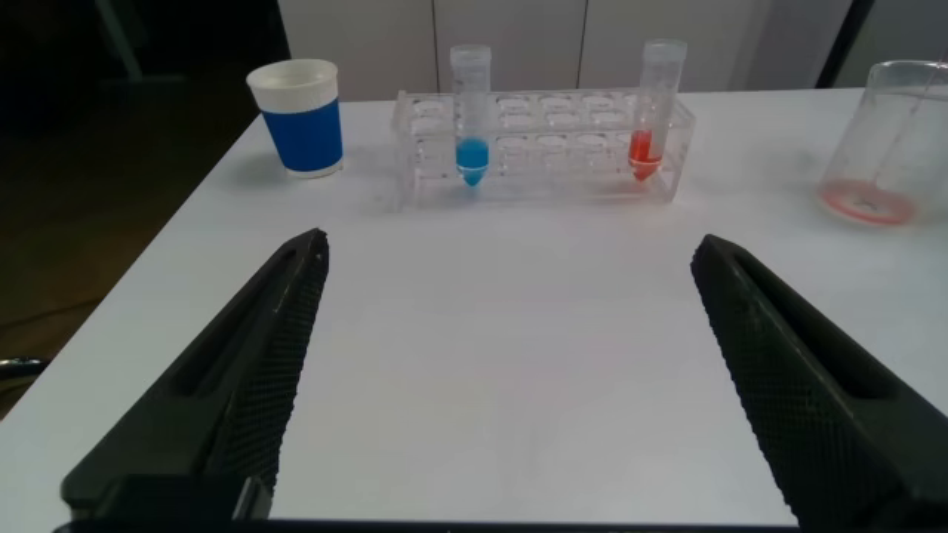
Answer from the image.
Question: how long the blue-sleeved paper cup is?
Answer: 10.7 cm

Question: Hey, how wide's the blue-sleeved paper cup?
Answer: 6.3 cm

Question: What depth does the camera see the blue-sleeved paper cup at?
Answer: 43.0 cm

